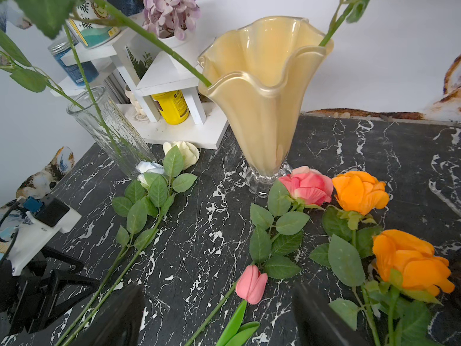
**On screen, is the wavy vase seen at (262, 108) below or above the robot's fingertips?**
In the photo, the wavy vase seen at (262, 108) is above the robot's fingertips.

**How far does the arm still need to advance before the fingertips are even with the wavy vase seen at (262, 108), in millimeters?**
157mm from the fingertips.

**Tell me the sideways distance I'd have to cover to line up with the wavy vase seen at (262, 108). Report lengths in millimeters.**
From here, 40mm right.

